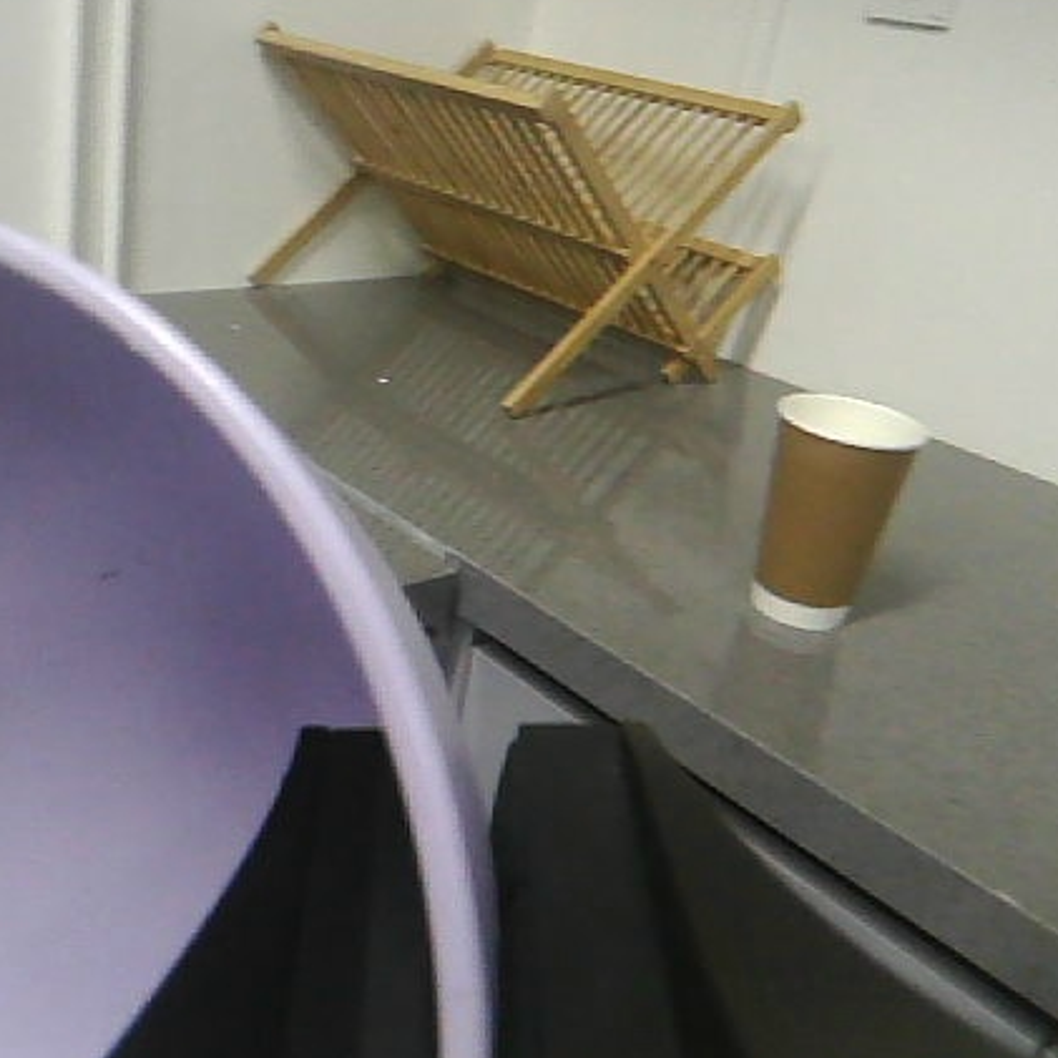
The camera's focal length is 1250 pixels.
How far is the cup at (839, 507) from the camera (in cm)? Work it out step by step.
Real size ≈ 14.6 cm
Edge pixels: (821, 629), (856, 400)
Size in the image = √((856 − 821)² + (629 − 400)²) = 232 px
Depth = focal length × real size / size in the image = 1250 × 14.6 / 232 = 78.7 cm
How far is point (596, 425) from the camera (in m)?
1.090
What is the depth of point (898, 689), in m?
0.744
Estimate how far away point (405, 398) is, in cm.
108.2
